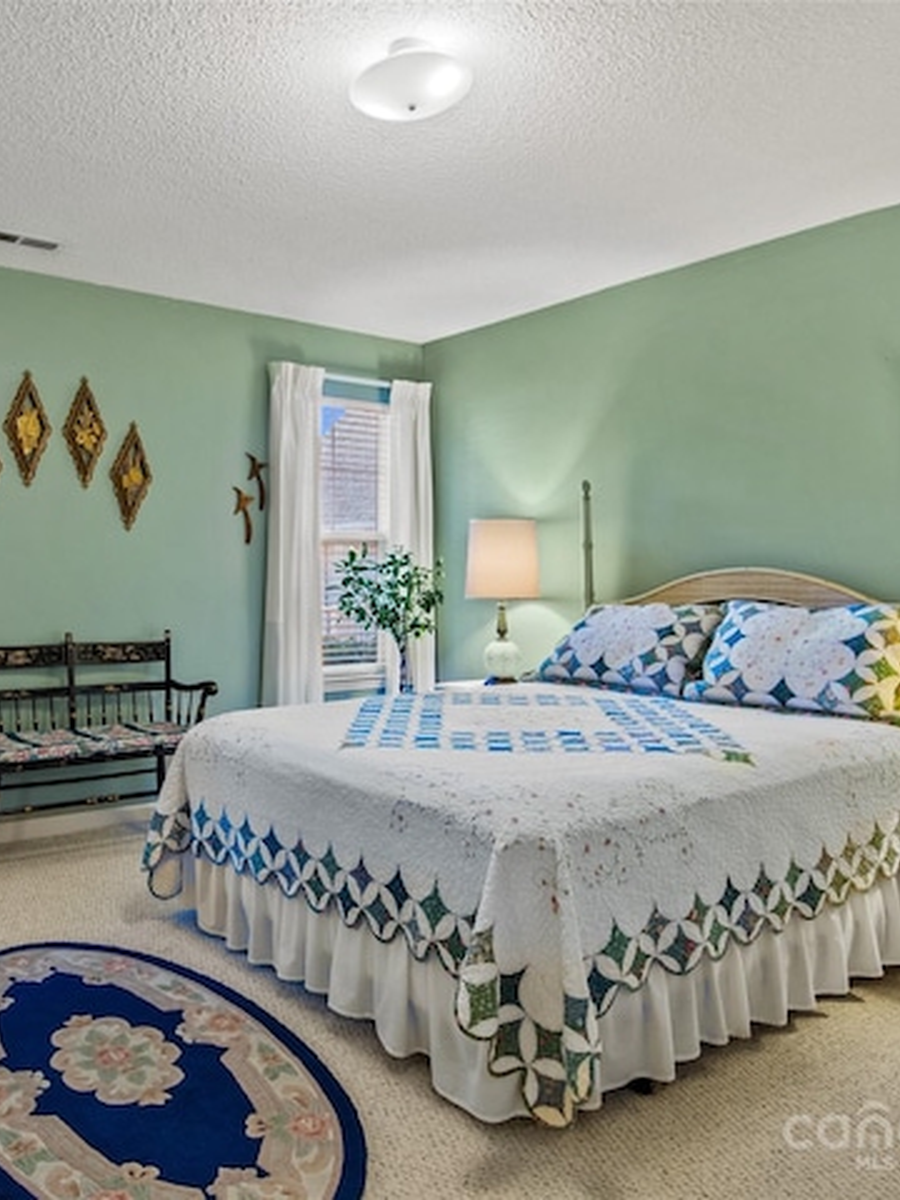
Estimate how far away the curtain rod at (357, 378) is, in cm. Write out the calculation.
Endpoints: (324, 375), (390, 384)
Physical size ~ 36.4 cm
Size in the image = sqrt((390 - 324)**2 + (384 - 375)**2) = 67 px
Focal length ~ 990 px
Depth = focal length * physical size / size in the image = 990 * 36.4 / 67 = 537.9 cm
